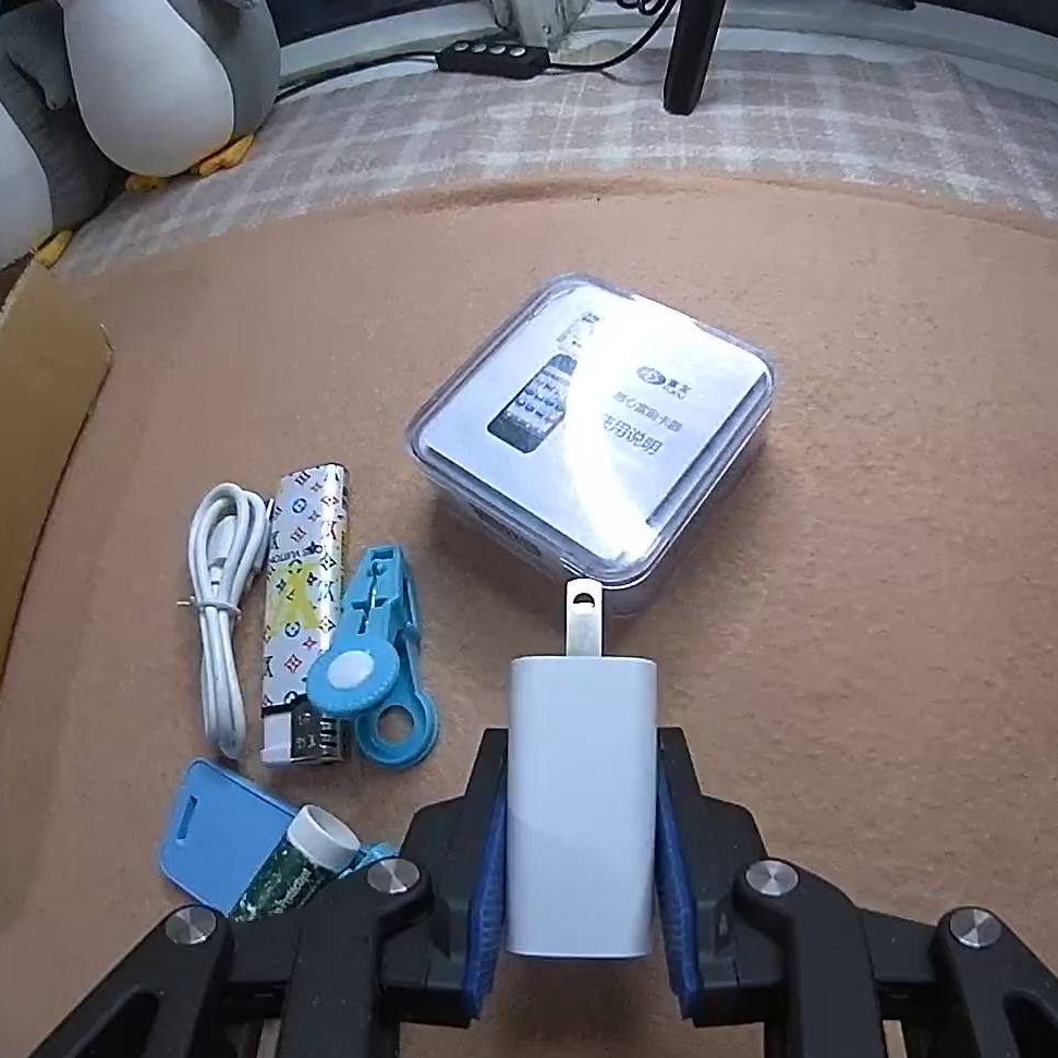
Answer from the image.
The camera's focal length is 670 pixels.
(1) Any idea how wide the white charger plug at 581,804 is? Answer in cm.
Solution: 2.2cm.
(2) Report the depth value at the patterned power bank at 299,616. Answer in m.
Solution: 0.157m.
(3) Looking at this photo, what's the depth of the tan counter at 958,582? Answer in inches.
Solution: 5.8in.
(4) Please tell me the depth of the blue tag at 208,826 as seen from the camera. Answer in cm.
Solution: 14.5cm.
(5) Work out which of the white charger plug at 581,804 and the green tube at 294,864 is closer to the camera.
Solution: The white charger plug.
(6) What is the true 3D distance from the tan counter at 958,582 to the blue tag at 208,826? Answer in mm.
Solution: 198mm.
